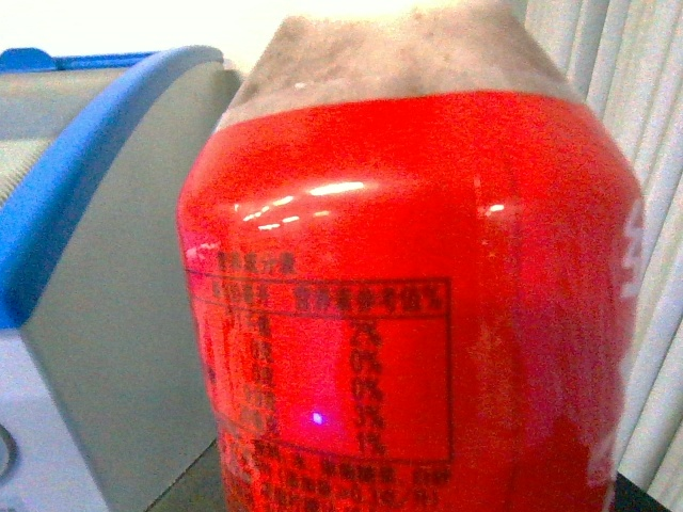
> What's the as-the-crow-flies distance from the point at (384,380) to the printed nutrition panel at (406,298)?
1.1 centimetres.
> From the camera, how far is the printed nutrition panel at (406,298)?
5.6 centimetres.
> Not the pixel distance, the real one: how far is the point at (428,276) from the point at (352,413)?
2.1 centimetres.
> If I drew a straight line from the point at (388,392) to the point at (416,372), how long would it be?
0.5 centimetres.
> The point at (428,276) is how far from the camera?
5.5 centimetres.
